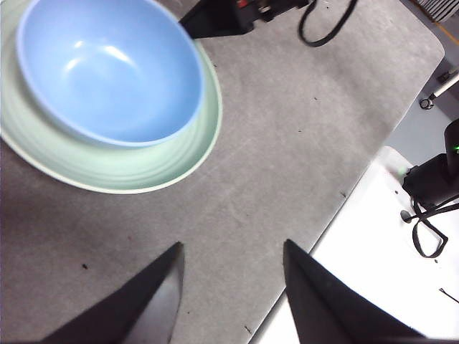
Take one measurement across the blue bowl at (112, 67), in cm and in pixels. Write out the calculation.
Real size ≈ 16.1 cm
Edge pixels: (23, 73), (202, 73)
Size in pixels = 202 - 23 = 179 px
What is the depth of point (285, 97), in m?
0.477
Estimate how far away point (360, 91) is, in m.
0.561
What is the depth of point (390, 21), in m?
0.731
